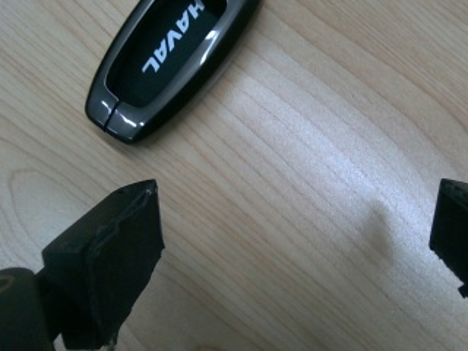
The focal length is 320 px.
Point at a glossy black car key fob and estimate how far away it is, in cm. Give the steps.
Position in the image: (174, 40)
Opposite edges: (123, 26), (205, 81)
Size in the image = sqrt((205 - 123)^2 + (81 - 26)^2) = 99 px
Actual size: about 3.8 cm
Depth = focal length * actual size / size in the image = 320 * 3.8 / 99 = 12.3 cm
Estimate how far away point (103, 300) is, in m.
0.062
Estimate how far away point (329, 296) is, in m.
0.118
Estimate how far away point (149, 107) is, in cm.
11.4
